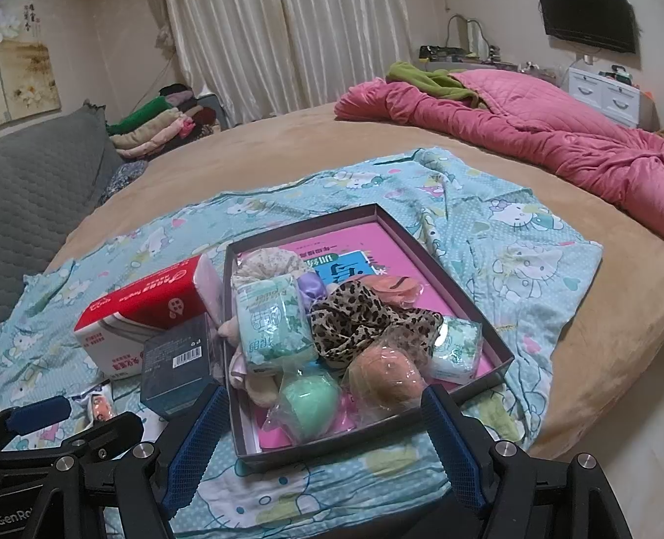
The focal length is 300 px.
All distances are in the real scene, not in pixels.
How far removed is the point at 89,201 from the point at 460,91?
1.60 metres

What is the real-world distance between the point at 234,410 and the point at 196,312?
10.5 cm

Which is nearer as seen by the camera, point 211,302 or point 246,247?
point 211,302

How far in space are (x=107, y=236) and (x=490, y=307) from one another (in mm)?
899

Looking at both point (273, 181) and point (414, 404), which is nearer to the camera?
point (414, 404)

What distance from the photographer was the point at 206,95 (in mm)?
2198

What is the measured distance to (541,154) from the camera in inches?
21.46

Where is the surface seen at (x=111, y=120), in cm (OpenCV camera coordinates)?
(-196.1, -143.1, 196.4)

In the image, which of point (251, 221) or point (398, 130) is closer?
point (251, 221)

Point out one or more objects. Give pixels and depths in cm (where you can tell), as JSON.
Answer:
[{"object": "leopard-print cloth", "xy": [358, 326], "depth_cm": 23.7}, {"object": "orange ball", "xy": [385, 375], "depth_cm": 18.7}, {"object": "tan round bed", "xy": [283, 142], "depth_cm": 100.6}, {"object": "pink floor", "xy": [405, 267], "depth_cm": 35.6}, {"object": "green ball", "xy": [309, 404], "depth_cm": 18.4}, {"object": "grey cushion", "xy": [14, 206]}]

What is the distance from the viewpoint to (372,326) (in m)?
0.24

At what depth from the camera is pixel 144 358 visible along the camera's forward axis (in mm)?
231

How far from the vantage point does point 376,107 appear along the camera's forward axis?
3.287 ft

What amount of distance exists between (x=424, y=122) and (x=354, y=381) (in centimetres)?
91.2

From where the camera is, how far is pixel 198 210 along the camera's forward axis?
638 mm

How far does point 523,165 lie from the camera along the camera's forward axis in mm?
586

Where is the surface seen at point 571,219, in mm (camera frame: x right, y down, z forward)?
(394, -97, 384)

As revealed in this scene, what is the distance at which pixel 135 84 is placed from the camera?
1938mm
